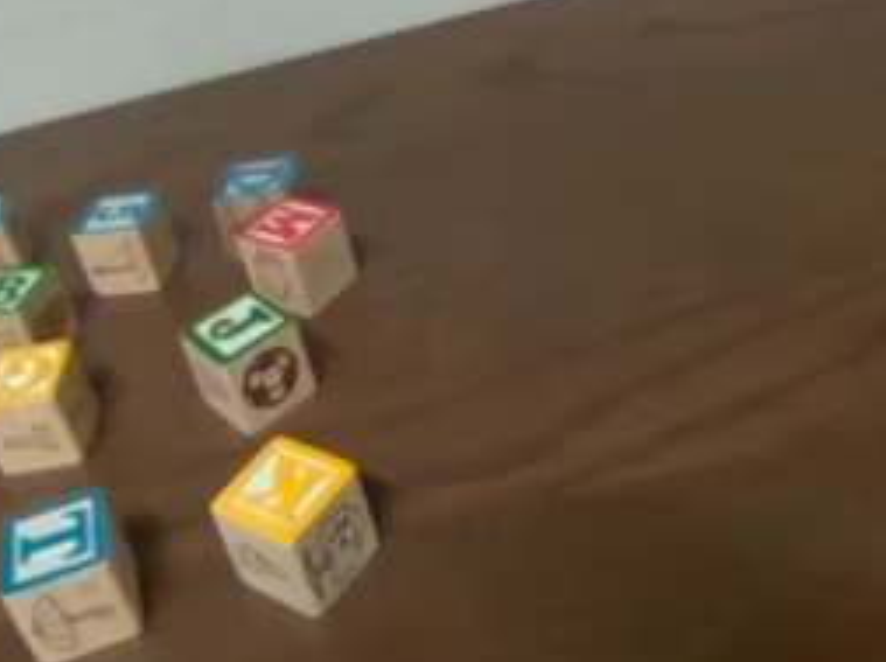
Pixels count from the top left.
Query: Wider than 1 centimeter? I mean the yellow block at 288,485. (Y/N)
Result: Y.
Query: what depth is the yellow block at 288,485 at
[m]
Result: I'd say 0.301 meters.
